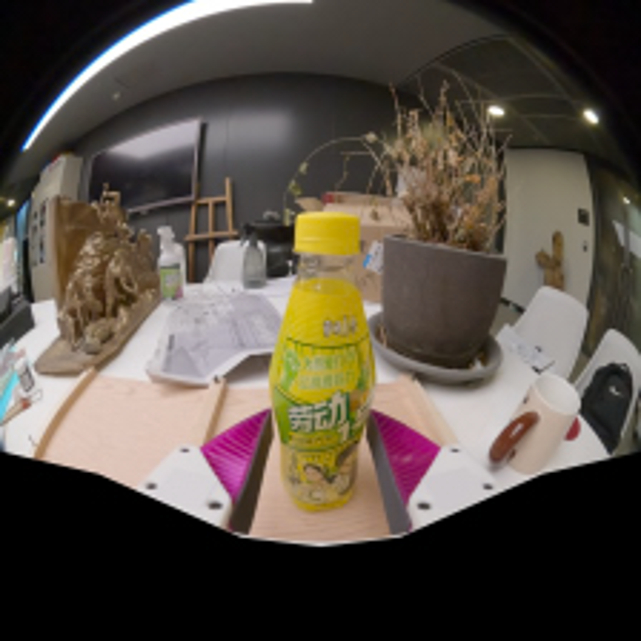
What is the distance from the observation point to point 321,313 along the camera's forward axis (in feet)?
0.367

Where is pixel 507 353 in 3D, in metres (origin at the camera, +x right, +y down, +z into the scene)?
(0.407, 0.073, 0.428)

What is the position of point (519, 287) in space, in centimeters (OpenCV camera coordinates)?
(302.0, -48.8, 287.4)

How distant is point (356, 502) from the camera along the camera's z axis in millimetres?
180

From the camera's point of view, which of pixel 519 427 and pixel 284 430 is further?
pixel 519 427

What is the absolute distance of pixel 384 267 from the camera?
0.390m

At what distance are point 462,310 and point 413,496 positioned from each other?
304 mm

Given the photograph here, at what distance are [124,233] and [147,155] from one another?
202.9cm

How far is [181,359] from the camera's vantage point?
0.375m

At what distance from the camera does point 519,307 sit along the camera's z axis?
2913 millimetres

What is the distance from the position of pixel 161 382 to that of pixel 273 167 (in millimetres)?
2243

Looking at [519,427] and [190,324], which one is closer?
[519,427]

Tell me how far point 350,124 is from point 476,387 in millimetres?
2599

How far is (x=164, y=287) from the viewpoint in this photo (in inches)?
24.16

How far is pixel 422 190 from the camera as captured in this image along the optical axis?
32.9 cm

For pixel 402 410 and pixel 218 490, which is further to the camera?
pixel 402 410

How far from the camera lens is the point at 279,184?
2050 mm

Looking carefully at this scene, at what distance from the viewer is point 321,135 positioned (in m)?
1.927

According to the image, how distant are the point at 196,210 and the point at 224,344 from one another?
213.5 centimetres

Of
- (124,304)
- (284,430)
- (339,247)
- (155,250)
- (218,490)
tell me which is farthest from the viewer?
(155,250)

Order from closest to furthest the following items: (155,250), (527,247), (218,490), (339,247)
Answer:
(218,490) < (339,247) < (155,250) < (527,247)

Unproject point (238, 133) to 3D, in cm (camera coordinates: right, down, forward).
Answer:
(-77.4, -176.3, 176.7)

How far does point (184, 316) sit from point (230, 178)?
6.460 ft
